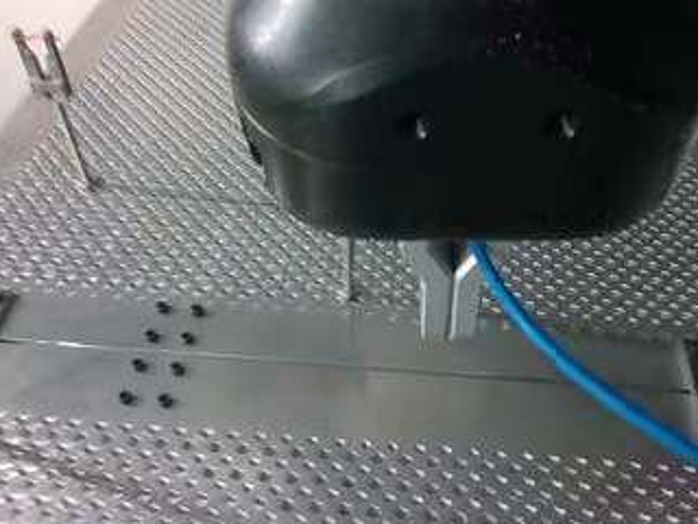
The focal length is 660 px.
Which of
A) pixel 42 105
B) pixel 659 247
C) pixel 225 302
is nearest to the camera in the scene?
pixel 225 302

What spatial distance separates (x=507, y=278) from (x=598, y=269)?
8.9 cm

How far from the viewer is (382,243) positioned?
63.8 cm

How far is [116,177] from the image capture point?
2.323ft

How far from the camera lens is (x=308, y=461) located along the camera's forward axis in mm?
484

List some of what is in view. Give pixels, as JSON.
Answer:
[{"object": "blue cable", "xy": [607, 394]}]

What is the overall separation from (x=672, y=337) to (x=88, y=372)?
0.485 m

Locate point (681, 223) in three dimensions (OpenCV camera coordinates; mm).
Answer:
(335, -39, 651)

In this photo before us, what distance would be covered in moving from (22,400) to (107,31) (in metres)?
0.572

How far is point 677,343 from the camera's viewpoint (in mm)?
549

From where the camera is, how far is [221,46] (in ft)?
2.918

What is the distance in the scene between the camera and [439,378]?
53.0cm

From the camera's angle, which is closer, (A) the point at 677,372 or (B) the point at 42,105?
(A) the point at 677,372

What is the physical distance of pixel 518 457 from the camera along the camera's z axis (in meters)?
0.481

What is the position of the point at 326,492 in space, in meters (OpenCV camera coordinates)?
(-0.016, 0.162, 0.467)

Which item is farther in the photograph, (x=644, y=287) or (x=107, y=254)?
(x=107, y=254)

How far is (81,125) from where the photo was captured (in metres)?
0.771

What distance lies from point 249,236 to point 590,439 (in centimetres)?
35.5
